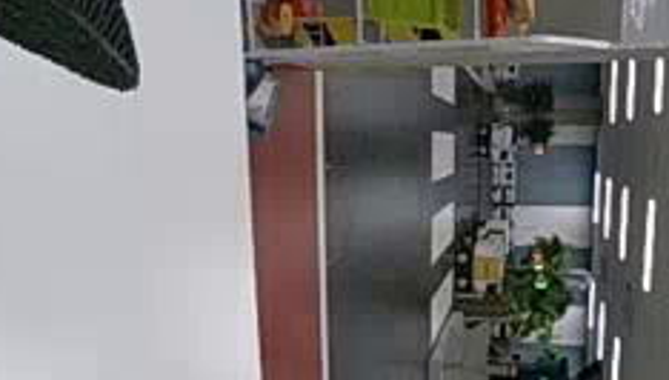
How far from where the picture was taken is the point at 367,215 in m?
4.06

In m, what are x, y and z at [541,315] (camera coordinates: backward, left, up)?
(-6.872, -2.388, -1.446)

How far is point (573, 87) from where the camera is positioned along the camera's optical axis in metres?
7.32

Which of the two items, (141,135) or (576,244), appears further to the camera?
(576,244)

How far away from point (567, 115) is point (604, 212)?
4.220ft

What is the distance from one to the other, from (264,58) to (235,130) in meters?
1.15

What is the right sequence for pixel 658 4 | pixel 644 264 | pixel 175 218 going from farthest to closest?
pixel 644 264 > pixel 658 4 > pixel 175 218

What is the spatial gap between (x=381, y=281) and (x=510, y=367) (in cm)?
348.2

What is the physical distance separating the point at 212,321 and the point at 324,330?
9.456ft

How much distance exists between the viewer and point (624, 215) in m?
6.80

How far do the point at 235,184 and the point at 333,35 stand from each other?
179.6 centimetres

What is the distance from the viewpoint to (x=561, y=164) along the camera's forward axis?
23.156 ft

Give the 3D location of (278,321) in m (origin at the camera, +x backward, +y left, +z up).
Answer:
(-2.800, 0.248, -0.599)

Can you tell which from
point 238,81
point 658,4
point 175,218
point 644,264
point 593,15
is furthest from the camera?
point 644,264

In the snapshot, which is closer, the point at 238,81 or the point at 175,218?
the point at 175,218

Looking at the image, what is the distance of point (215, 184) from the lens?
49.7 cm

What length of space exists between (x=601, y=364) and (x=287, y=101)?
18.384 feet

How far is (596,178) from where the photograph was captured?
694.2cm

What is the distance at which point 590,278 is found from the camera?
274.12 inches

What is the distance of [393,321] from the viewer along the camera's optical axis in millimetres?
4723

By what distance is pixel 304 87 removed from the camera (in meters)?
3.06

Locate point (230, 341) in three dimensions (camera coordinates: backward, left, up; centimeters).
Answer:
(-51.4, 8.6, -12.6)

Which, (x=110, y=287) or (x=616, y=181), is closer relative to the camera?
(x=110, y=287)
